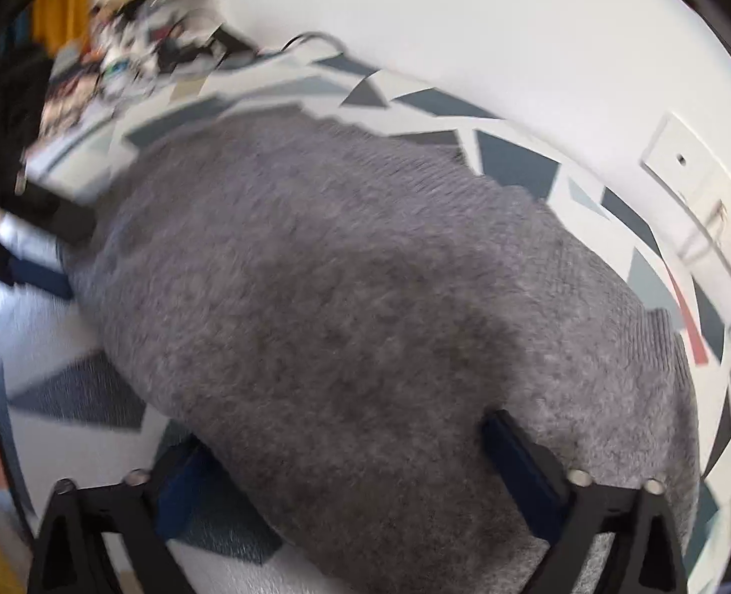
Operator: Estimate the real-world distance between pixel (498, 421) and pixel (376, 356). Use a full sentence.
Robot: The Euclidean distance from pixel (498, 421) to pixel (376, 356) measures 56mm.
Operator: How much further from the lens than pixel (432, 481) is pixel (523, 391)? Use a full sentence.
Robot: Measured from the camera, pixel (523, 391) sits behind pixel (432, 481) by 22mm.
Operator: Estimate the distance from the camera to pixel (331, 306). Use a full sentence.
Robot: The distance from the camera to pixel (331, 306) is 132mm.
